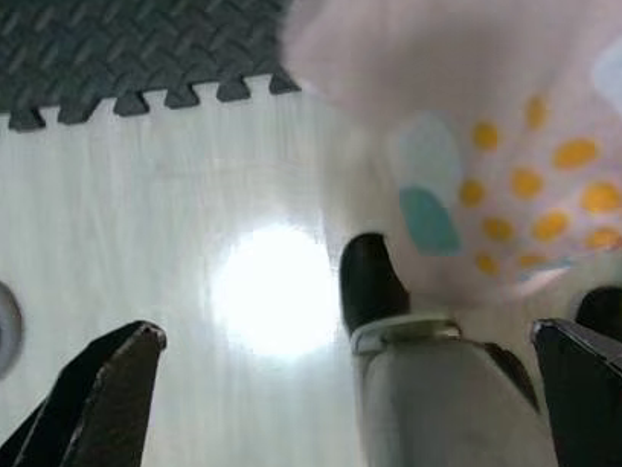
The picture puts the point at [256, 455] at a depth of 66.4 cm.
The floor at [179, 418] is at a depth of 66.8 cm.
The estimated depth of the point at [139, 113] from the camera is 64.6 cm.
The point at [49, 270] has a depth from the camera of 66.9 cm.
